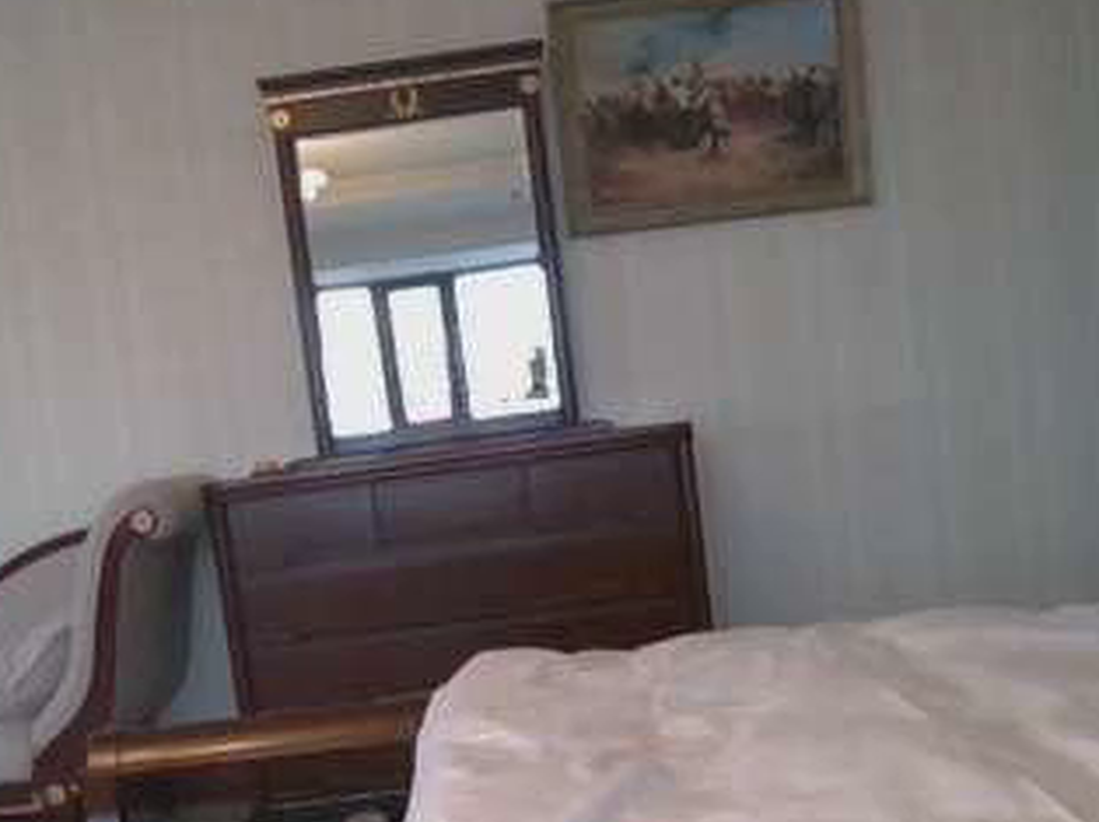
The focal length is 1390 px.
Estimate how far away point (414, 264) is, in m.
3.656
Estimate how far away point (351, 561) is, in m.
3.282
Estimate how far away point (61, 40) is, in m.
3.626
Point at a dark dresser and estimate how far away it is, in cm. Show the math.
Position in the image: (369, 568)
Opposite edges: (225, 599), (699, 526)
Span in pixels = √((699 − 225)² + (599 − 526)²) = 480 px
Real span ≈ 113.5 cm
Depth = focal length × real span / span in pixels = 1390 × 113.5 / 480 = 328.7 cm
